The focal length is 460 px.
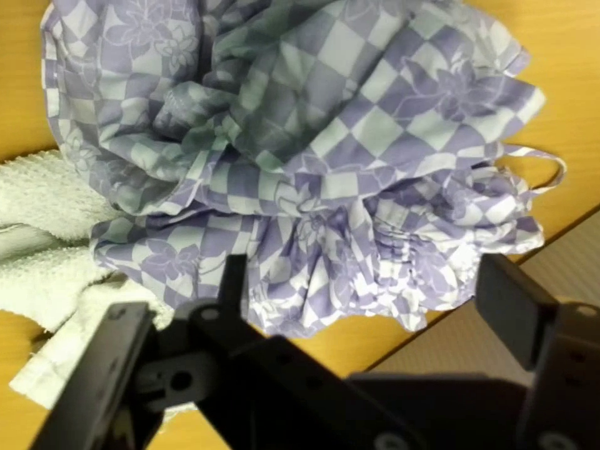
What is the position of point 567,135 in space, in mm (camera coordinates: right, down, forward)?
(174, -58, 306)

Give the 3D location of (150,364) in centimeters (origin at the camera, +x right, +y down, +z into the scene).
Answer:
(-3.6, 3.4, 10.9)

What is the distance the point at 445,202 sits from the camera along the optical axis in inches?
9.96

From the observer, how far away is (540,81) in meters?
0.284

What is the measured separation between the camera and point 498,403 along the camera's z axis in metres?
0.089

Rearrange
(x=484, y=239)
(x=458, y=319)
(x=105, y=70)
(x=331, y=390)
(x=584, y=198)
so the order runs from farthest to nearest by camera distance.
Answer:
(x=458, y=319) → (x=584, y=198) → (x=484, y=239) → (x=105, y=70) → (x=331, y=390)

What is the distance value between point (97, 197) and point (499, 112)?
233 mm

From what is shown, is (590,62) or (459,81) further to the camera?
(590,62)

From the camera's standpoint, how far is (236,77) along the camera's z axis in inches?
8.95

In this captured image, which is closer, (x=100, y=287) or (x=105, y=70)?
(x=105, y=70)

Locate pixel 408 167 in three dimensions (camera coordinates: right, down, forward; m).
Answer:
(0.048, -0.026, 0.206)

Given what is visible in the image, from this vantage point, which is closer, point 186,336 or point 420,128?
point 186,336

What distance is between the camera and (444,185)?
251 millimetres

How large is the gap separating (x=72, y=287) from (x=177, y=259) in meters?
0.102

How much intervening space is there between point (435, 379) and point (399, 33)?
0.473ft

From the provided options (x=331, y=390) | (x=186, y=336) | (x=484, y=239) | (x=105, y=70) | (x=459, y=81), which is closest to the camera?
(x=331, y=390)

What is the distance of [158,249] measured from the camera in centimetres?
23.8

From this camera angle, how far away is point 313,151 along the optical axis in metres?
0.198

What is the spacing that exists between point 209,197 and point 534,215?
243 mm

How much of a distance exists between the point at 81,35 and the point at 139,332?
0.178 m

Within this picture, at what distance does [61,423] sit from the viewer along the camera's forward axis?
77 mm

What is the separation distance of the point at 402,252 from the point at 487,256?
99 mm

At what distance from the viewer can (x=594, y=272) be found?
13.23 inches
